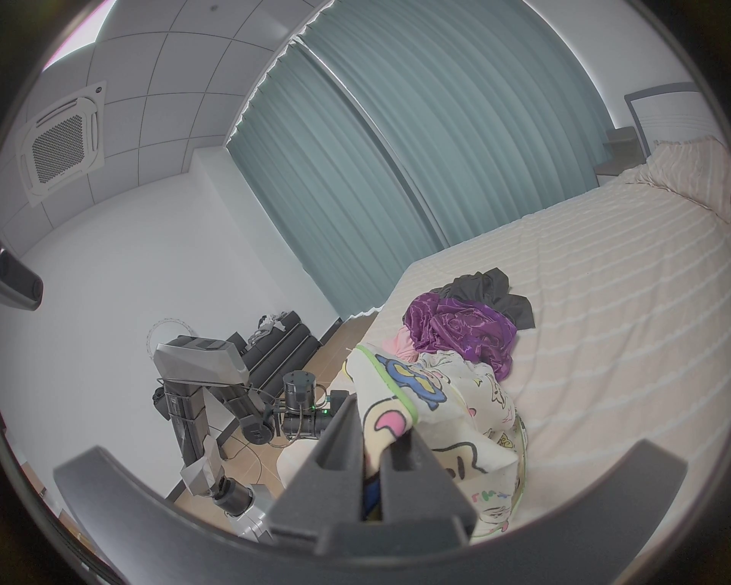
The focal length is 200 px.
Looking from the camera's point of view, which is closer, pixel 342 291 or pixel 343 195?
pixel 343 195

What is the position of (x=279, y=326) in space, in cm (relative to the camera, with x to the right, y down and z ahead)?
(-89.4, 35.5, 195.2)

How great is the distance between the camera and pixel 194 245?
1719mm

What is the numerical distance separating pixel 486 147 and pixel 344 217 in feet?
4.346

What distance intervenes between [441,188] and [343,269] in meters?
1.287

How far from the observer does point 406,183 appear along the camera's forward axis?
1400 millimetres

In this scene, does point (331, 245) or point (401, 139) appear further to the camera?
point (331, 245)

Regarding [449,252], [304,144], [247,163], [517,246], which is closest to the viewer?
[517,246]

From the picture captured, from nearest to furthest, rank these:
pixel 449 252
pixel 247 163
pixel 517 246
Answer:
1. pixel 517 246
2. pixel 449 252
3. pixel 247 163

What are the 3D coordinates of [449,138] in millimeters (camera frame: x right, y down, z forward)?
(595, -1082, 1102)

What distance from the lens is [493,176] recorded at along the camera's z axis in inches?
43.73

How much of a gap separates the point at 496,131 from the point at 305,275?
7.663ft

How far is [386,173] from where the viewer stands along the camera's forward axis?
56.16 inches

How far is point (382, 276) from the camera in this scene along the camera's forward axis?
2.007m

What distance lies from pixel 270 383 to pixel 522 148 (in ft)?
9.257

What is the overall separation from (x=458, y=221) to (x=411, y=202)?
39.8cm

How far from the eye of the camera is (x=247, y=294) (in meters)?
2.063

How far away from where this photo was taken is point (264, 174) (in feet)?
6.181

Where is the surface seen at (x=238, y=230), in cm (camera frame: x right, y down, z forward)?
(-137.7, -67.2, 186.4)

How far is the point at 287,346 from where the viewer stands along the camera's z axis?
1950 mm

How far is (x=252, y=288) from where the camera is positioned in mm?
2114

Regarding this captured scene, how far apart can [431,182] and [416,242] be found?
51.4cm

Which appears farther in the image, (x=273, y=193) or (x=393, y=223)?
(x=273, y=193)
